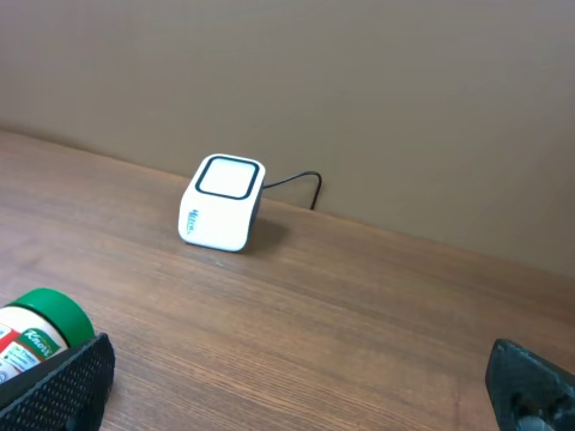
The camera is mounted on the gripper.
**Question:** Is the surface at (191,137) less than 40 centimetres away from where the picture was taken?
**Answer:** No

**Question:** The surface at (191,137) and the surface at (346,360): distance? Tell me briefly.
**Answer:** Measured in 3D, the distance from the surface at (191,137) to the surface at (346,360) is 475 millimetres.

